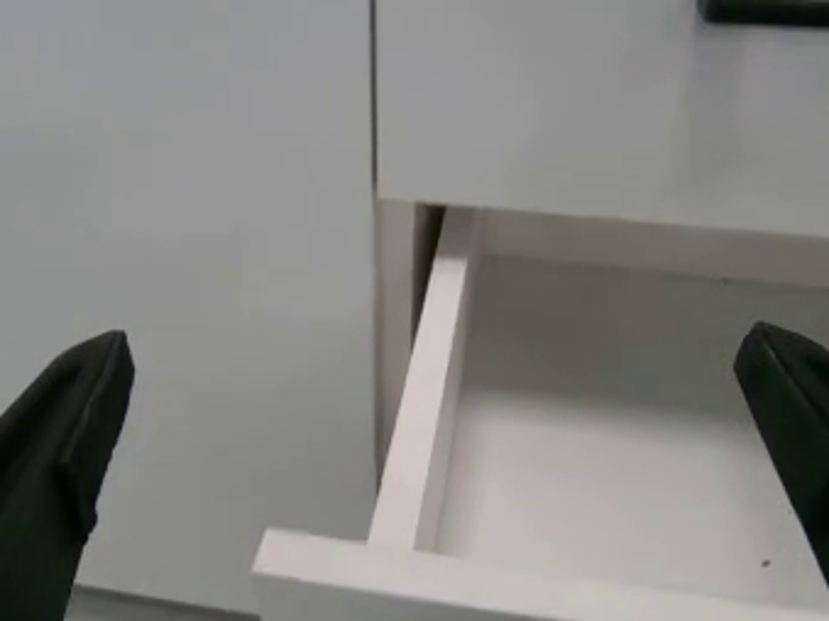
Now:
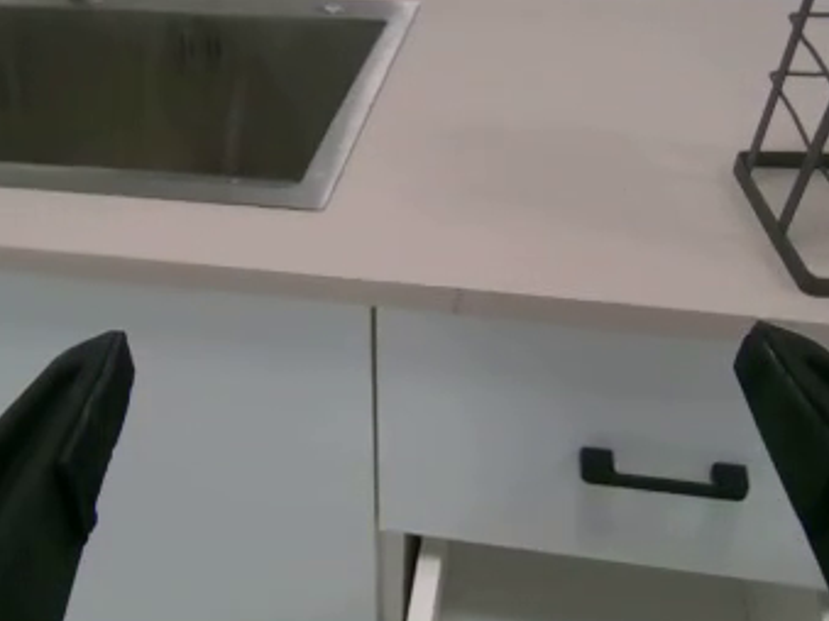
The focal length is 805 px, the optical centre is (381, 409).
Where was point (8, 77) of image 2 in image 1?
out of view
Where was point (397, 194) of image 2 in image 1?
out of view
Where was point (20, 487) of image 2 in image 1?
on the gripper
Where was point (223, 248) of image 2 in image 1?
out of view
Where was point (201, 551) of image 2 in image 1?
[128, 267]
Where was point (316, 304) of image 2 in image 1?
out of view
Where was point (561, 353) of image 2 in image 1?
out of view
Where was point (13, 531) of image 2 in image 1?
on the gripper
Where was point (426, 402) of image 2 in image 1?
out of view
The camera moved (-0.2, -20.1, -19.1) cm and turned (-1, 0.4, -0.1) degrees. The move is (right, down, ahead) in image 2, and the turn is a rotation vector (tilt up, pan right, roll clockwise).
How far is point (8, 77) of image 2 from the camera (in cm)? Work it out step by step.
Same point in image 1: out of view, so can't triangulate
Estimated depth ≈ 84.0 cm
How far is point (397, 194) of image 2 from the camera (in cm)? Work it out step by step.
Same point in image 1: out of view, so can't triangulate
Estimated depth ≈ 49.5 cm
